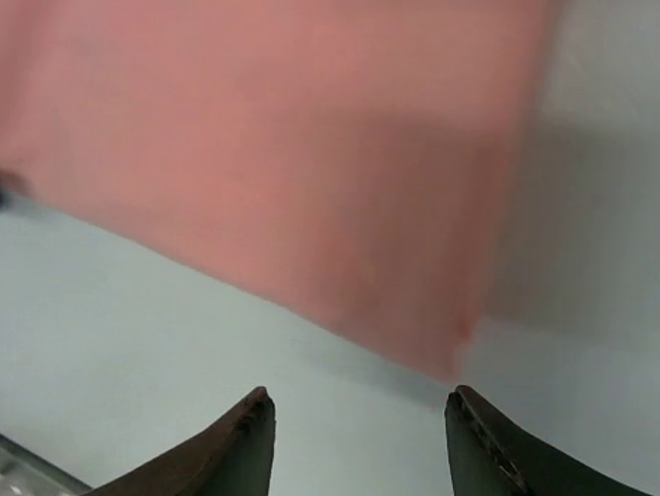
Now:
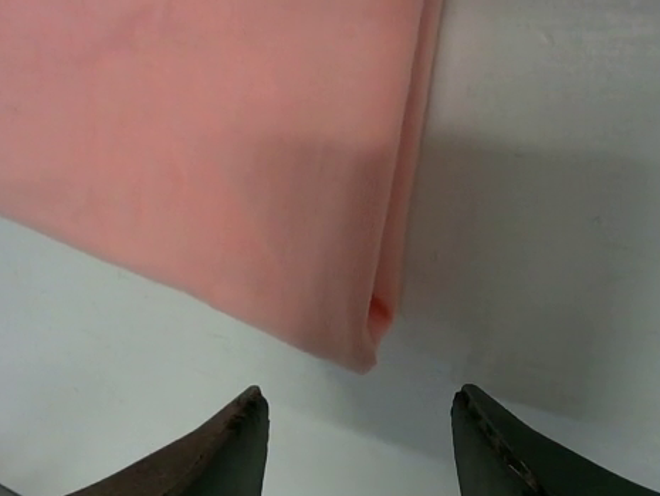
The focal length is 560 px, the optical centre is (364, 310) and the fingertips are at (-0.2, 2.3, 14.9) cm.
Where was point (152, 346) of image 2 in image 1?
[228, 346]
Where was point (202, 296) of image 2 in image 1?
[290, 306]
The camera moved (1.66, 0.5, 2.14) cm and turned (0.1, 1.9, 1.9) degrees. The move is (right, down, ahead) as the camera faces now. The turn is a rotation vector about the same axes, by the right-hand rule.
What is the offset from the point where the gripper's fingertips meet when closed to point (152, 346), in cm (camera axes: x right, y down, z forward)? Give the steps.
Match in image 1: (228, 346)
Lens distortion: small
Without the rotation = (228, 346) rotated by (-0.1, -1.9, -1.9) degrees = (209, 352)
Parallax in x = 209 - 152 = 57 px
Pixels from centre = 209 - 364 = -155 px
Depth = (focal length · move right - pixels from centre · move ahead) / parallax = (560 · 1.66 - (-155) · 2.14) / 57 = (929.6 - (-331.7)) / 57 = 1261.3 / 57 = 22.1 cm
Right of the camera = (x - centre x) · depth / focal length = (152 - 364) · 22.1 / 560 = -8.4 cm
Down from the camera = (y - centre y) · depth / focal length = (346 - 310) · 22.1 / 560 = 1.4 cm
Offset = (right, down, depth) - fingertips = (-8.4, 1.4, 22.1) - (-0.2, 2.3, 14.9) = (-8.2, -0.9, 7.2) cm
Would closing now pinch that exact spot? no
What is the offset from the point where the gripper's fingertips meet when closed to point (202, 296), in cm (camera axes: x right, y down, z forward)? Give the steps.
Match in image 1: (290, 306)
Lens distortion: small
Without the rotation = (290, 306) rotated by (-0.1, -1.9, -1.9) degrees = (271, 310)
Parallax in x = 271 - 202 = 69 px
Pixels from centre = 271 - 364 = -93 px
Depth = (focal length · move right - pixels from centre · move ahead) / parallax = (560 · 1.66 - (-93) · 2.14) / 69 = (929.6 - (-199.02)) / 69 = 1128.62 / 69 = 16.4 cm
Right of the camera = (x - centre x) · depth / focal length = (202 - 364) · 16.4 / 560 = -4.7 cm
Down from the camera = (y - centre y) · depth / focal length = (296 - 310) · 16.4 / 560 = -0.4 cm
Offset = (right, down, depth) - fingertips = (-4.7, -0.4, 16.4) - (-0.2, 2.3, 14.9) = (-4.5, -2.7, 1.5) cm
Would closing now pinch that exact spot? no
